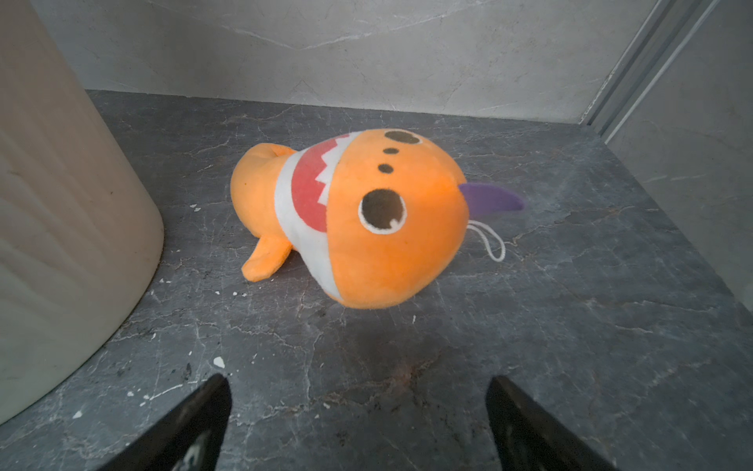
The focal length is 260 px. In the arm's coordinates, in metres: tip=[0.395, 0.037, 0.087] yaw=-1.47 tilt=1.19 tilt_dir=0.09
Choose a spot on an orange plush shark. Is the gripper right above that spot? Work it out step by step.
Orange plush shark: pixel (370, 200)
Going straight down, the gripper lands at: (352, 425)
Error right in the image ≈ 0.007 m
Error up in the image ≈ 0.078 m
Image right, in the arm's axes = (cos(yaw), sin(yaw)) = (cos(-1.47), sin(-1.47)) = (0.101, -0.995)
Image up, in the arm's axes = (-sin(yaw), cos(yaw)) = (0.995, 0.101)
Move = error right × image right + error up × image up = 0.007 × (0.101, -0.995) + 0.078 × (0.995, 0.101) = (0.078, 0.001) m
Goal = tip + move = (0.395, 0.037) + (0.078, 0.001) = (0.473, 0.038) m
Distance to move = √(0.078² + 0.001²) = 0.078 m
Lined up (within 0.02 m)? 0.078 ≥ 0.02, so no
